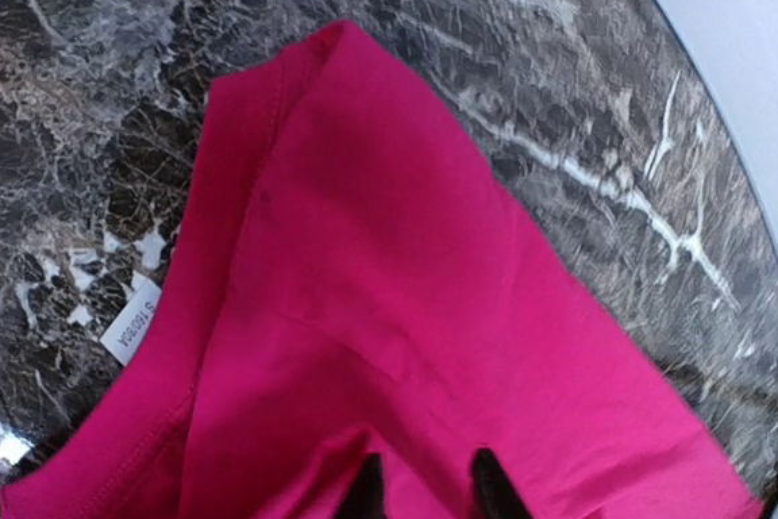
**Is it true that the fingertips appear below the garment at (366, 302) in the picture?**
yes

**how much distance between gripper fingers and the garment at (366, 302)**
~57 mm

